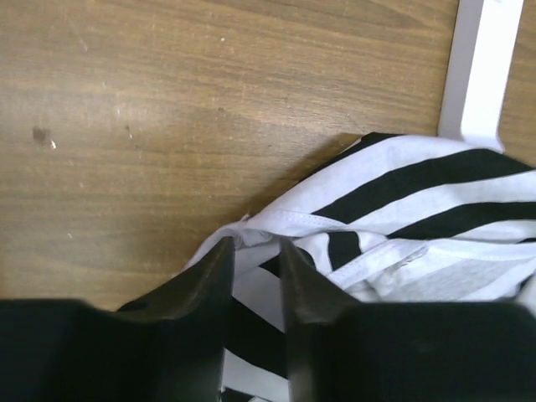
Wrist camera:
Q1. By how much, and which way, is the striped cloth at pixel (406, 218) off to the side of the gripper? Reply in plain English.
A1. To be in line with the striped cloth at pixel (406, 218), the fingertips should slide 8.8 centimetres right.

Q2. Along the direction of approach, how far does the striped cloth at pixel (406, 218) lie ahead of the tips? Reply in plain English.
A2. The approach depth from the fingertips to the striped cloth at pixel (406, 218) is about 3.8 centimetres.

